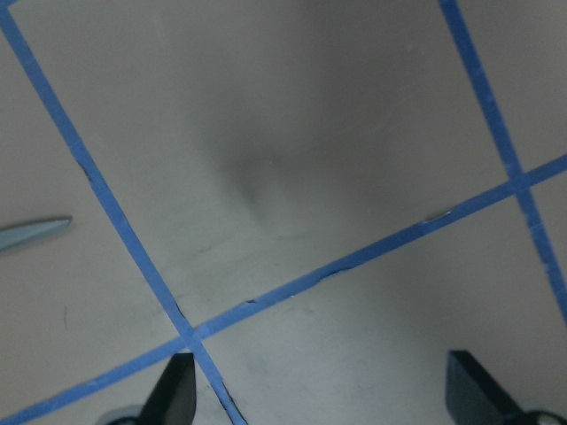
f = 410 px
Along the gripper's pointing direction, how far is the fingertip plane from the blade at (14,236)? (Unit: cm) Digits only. 9.4
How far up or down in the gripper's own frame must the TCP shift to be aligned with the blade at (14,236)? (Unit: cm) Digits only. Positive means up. 3.4
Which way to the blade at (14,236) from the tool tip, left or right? left
